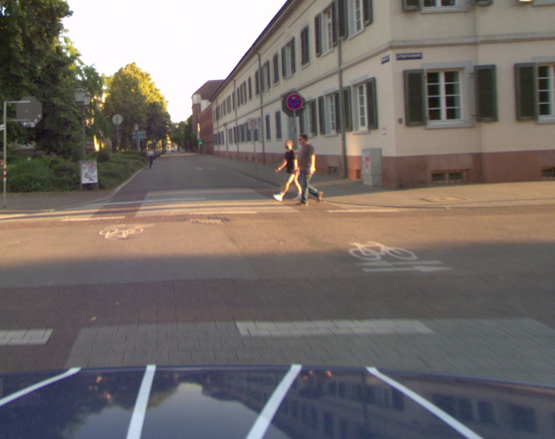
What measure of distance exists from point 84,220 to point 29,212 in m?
2.80

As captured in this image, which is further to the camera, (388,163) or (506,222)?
(388,163)

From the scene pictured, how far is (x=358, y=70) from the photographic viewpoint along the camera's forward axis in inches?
609

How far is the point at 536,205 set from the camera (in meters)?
11.7

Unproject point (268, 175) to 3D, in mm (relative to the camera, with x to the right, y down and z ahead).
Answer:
(-630, -2185, 21845)

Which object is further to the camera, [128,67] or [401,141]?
[128,67]

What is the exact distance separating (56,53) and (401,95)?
19.1 metres

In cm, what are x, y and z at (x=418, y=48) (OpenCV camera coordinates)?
(382, -492, 1334)

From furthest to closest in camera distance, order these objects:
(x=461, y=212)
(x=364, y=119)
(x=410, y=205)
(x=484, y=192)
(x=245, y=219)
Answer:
(x=364, y=119), (x=484, y=192), (x=410, y=205), (x=461, y=212), (x=245, y=219)

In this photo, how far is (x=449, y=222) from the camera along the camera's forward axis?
381 inches

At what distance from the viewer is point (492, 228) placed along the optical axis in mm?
8835

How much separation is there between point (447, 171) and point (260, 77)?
19.0 meters

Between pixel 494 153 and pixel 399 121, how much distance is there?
2.76 meters

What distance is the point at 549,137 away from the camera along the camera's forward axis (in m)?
14.6

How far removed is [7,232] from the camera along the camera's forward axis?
27.4 feet

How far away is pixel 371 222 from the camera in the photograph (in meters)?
9.54

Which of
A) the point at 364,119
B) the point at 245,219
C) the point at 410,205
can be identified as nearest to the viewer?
the point at 245,219

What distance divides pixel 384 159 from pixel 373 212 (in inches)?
154

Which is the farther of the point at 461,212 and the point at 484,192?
the point at 484,192

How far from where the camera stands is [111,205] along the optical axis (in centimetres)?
1281

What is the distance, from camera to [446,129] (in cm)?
1394

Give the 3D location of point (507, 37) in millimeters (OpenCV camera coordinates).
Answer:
(6102, -5159, 13700)

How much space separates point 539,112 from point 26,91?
2057 centimetres
